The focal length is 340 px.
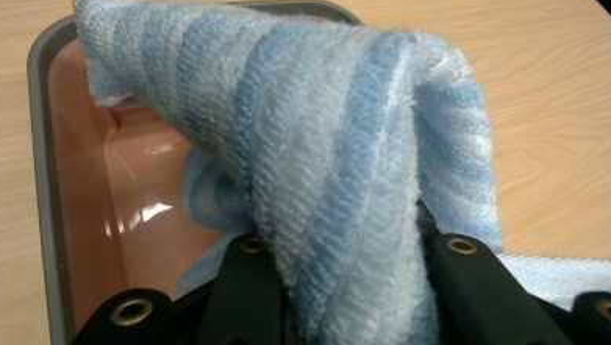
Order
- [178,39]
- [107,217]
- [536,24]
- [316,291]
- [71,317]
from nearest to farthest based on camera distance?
[316,291] → [178,39] → [71,317] → [107,217] → [536,24]

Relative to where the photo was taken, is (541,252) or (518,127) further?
(518,127)

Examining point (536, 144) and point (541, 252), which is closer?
point (541, 252)

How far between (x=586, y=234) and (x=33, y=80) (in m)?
0.438

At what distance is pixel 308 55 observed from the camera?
0.075 metres

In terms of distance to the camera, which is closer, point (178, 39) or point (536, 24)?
point (178, 39)

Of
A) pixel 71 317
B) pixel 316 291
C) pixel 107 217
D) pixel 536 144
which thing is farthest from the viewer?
pixel 536 144

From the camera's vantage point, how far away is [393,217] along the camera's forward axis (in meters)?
0.066

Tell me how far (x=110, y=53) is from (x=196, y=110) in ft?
0.117

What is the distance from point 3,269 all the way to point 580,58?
0.639 m

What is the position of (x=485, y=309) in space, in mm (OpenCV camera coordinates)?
(30, 23, 56)

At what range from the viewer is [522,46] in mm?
425

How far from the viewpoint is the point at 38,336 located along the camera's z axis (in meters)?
0.192

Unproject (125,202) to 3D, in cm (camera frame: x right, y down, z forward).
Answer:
(-12.3, 2.0, 23.2)

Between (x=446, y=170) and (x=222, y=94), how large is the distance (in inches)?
2.63

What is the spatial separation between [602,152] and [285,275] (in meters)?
0.455

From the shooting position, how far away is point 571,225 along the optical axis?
0.316 m

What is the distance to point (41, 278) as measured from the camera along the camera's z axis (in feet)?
0.670

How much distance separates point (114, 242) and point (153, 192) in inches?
1.65

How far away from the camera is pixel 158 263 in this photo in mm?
220

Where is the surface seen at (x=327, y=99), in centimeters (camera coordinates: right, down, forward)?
(0.4, -1.5, 6.9)

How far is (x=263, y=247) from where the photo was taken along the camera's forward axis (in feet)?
0.259

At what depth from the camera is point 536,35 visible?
447 mm
